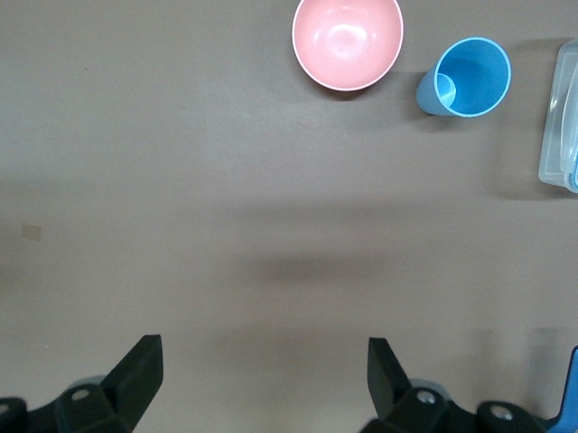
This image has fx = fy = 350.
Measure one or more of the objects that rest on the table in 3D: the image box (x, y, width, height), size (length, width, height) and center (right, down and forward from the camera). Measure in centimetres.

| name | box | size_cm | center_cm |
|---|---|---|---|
| blue plastic cup | [416, 37, 95, 80] | [8.3, 7.9, 10.2] | [20.2, -16.3, 43.0] |

